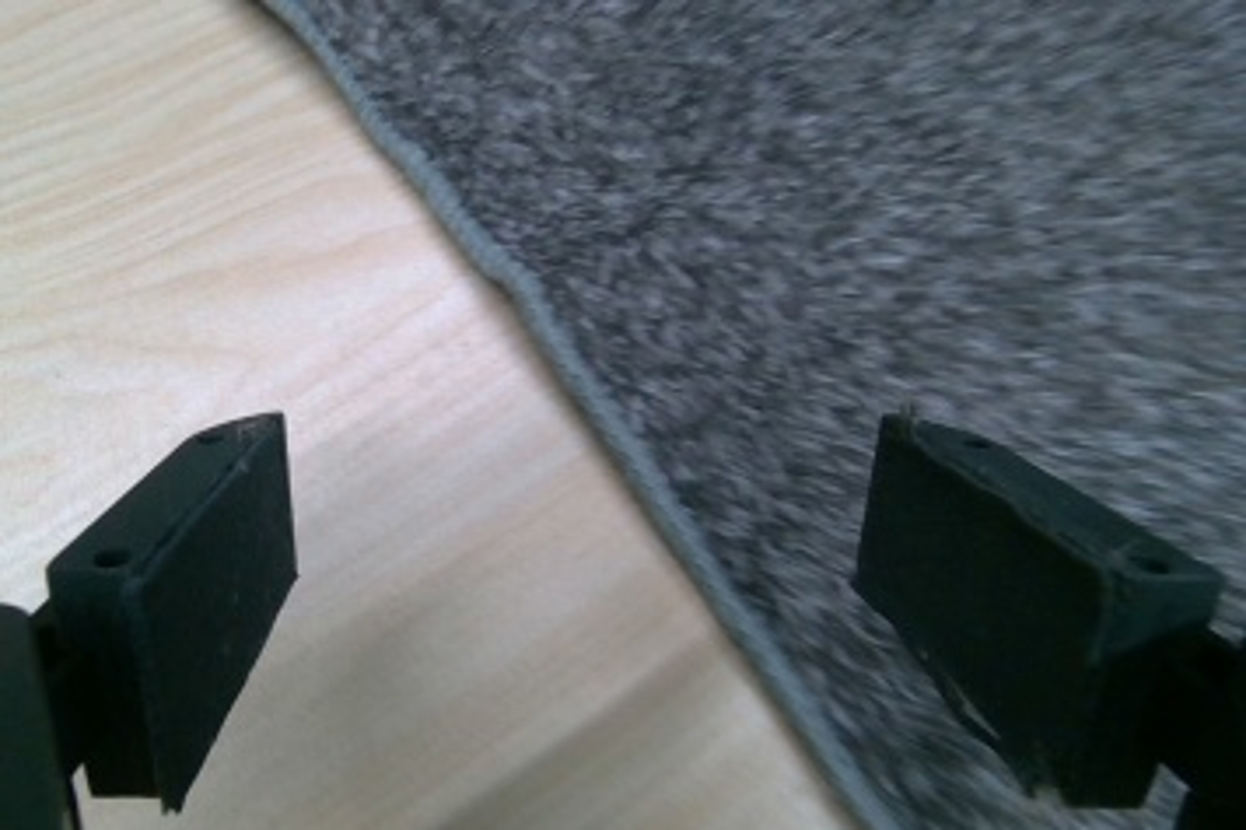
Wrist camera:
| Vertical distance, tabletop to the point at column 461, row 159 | 0.0in |
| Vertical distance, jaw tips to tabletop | 0.9in |
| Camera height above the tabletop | 5.0in |
